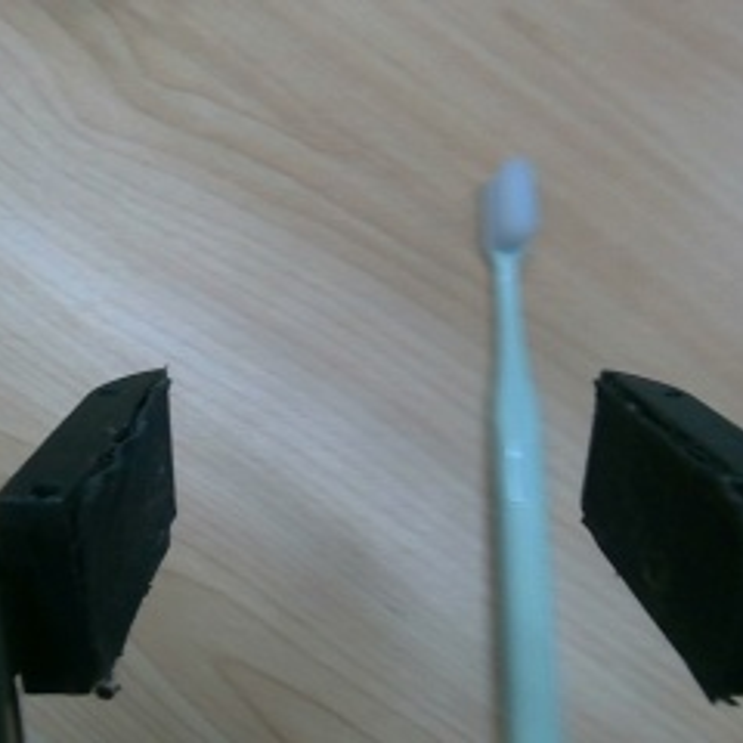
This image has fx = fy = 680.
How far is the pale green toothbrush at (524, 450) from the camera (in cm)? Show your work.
True size: about 1.4 cm
Edges: (494, 452), (543, 450)
Size in pixels = sqrt((543 - 494)^2 + (452 - 450)^2) = 49 px
Depth = focal length * true size / size in pixels = 680 * 1.4 / 49 = 19.4 cm
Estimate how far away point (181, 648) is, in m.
0.16
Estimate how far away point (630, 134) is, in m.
0.23
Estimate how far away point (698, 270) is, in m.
0.22
